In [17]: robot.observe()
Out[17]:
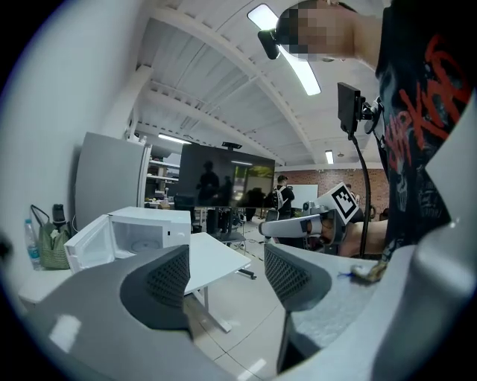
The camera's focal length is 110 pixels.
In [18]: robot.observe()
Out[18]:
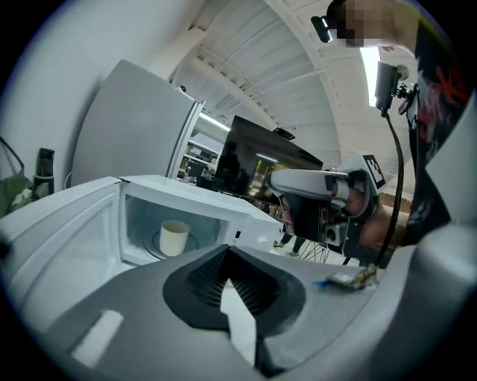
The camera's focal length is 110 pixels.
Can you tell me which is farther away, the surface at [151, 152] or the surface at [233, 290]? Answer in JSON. {"estimate": "surface at [151, 152]"}
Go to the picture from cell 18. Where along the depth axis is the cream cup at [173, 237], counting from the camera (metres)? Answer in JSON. {"estimate_m": 0.3}
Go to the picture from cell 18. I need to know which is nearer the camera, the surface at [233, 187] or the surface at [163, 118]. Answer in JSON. {"estimate": "surface at [163, 118]"}
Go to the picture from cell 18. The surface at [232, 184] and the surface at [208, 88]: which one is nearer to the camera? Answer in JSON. {"estimate": "surface at [232, 184]"}
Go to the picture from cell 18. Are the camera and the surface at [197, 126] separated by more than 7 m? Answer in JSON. {"estimate": false}
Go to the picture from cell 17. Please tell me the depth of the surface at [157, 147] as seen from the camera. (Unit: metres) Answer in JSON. {"estimate_m": 3.2}
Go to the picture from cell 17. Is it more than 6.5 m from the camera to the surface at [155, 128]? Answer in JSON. {"estimate": false}
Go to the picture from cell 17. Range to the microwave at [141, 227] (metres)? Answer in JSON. {"estimate_m": 0.6}
